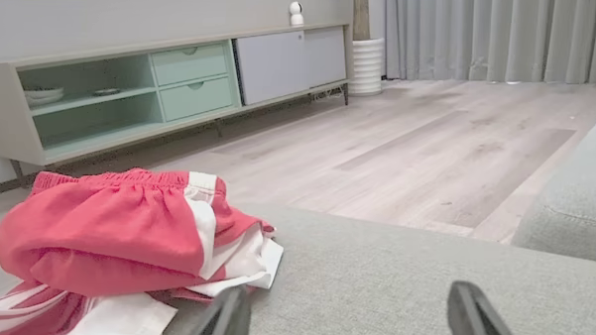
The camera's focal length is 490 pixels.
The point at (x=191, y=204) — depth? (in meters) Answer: 0.361 metres.
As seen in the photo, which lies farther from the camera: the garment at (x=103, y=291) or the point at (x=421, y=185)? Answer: The point at (x=421, y=185).
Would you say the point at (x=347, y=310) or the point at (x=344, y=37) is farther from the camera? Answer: The point at (x=344, y=37).
